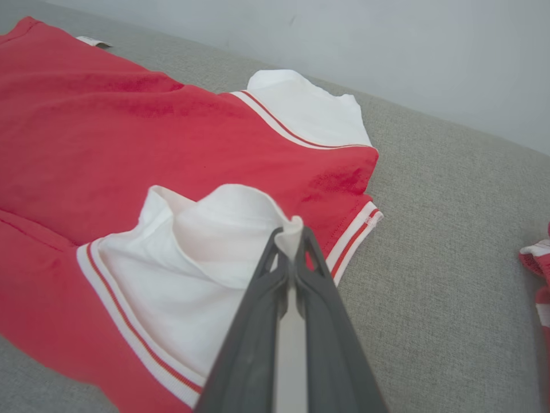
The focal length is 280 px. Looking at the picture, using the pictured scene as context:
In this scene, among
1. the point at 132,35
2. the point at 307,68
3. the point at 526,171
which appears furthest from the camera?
the point at 307,68

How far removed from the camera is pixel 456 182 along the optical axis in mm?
257

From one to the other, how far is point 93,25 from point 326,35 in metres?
0.322

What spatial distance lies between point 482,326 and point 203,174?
235mm

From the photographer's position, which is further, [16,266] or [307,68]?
[307,68]

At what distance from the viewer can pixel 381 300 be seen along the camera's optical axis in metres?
0.183

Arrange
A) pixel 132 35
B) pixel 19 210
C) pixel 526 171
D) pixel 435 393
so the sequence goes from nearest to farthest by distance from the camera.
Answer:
1. pixel 435 393
2. pixel 19 210
3. pixel 526 171
4. pixel 132 35

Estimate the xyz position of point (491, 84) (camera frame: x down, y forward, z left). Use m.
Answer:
(-0.188, 0.405, -0.329)

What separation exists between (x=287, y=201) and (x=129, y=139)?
14.6 centimetres

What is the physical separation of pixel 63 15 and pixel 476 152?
1.782ft

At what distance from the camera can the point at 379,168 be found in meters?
0.256

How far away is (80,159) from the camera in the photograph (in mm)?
236

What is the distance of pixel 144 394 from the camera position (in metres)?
0.149

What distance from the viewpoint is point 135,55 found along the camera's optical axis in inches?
13.30

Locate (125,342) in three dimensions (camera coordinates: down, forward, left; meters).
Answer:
(0.075, 0.155, 0.082)

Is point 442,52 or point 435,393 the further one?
point 442,52

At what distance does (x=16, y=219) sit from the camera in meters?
0.200

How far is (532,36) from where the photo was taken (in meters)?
0.347

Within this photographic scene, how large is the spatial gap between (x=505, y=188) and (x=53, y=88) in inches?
17.49

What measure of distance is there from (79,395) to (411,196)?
0.886ft

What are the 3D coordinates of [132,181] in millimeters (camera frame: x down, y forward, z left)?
(-19, 225, 108)

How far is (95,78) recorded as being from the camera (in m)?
0.280

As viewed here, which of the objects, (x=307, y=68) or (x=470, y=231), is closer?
(x=470, y=231)
